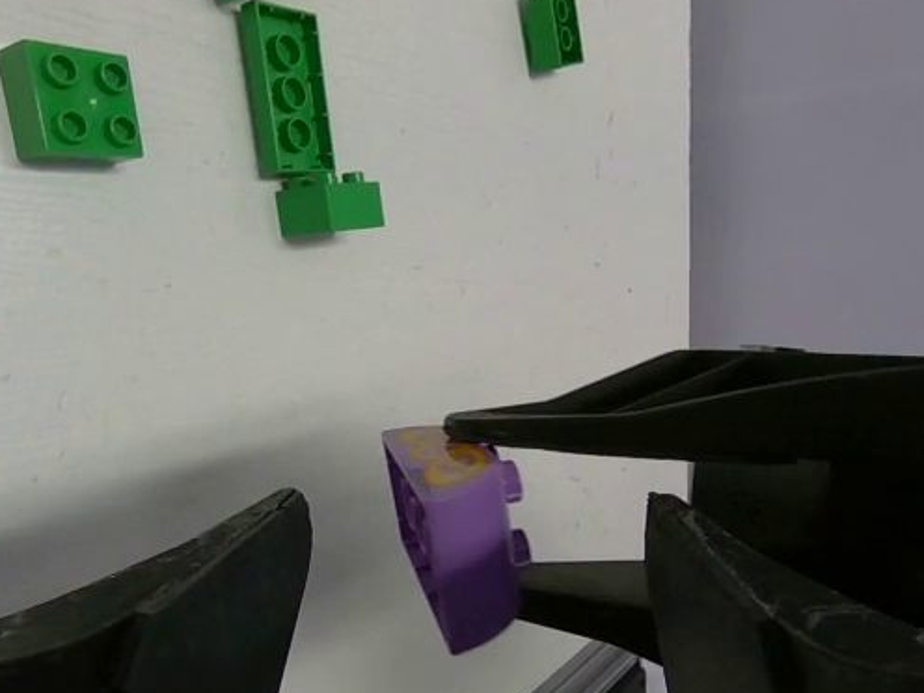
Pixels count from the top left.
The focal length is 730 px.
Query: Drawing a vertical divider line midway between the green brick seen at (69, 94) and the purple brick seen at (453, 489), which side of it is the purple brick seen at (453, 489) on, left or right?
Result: right
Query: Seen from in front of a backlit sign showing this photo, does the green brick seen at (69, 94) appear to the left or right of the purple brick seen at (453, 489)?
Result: left
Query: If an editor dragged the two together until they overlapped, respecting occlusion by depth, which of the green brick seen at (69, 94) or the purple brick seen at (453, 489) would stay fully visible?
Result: the purple brick
